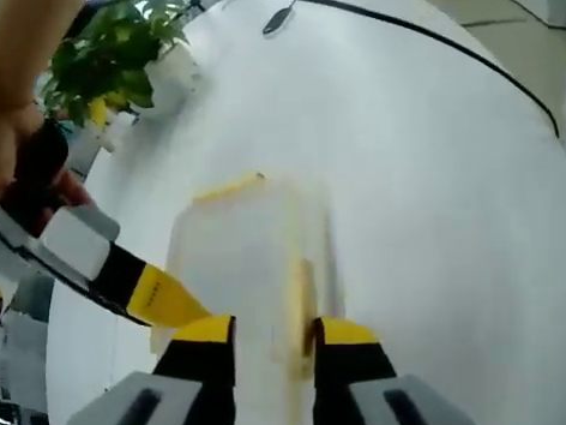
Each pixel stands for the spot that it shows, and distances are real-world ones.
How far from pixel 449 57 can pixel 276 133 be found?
9.08 inches

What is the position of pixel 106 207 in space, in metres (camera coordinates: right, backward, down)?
(-0.430, -0.508, -0.008)

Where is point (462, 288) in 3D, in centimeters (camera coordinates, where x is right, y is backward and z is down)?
(12.0, -13.3, 5.2)

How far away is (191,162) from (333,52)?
0.265 m

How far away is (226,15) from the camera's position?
77.4 cm

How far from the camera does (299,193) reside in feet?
0.765

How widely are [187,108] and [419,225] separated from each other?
1.552 feet

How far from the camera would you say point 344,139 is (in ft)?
0.760

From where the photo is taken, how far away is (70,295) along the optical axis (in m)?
0.471

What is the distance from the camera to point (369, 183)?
20.1cm

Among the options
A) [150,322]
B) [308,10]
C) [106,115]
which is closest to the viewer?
[150,322]

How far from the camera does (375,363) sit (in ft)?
0.232

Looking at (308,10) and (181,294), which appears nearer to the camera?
(181,294)

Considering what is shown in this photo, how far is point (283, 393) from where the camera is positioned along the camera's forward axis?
0.161 m

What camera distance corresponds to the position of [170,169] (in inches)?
15.12

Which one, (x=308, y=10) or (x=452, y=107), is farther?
(x=308, y=10)

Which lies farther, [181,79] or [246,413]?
[181,79]

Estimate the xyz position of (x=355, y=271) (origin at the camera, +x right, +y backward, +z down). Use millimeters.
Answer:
(53, -178, 44)

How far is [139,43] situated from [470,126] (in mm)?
522

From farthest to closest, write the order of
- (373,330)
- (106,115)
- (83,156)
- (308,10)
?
(83,156)
(308,10)
(106,115)
(373,330)

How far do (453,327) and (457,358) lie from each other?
23 mm

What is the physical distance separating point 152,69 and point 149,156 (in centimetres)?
18.3

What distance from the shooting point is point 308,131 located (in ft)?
0.852
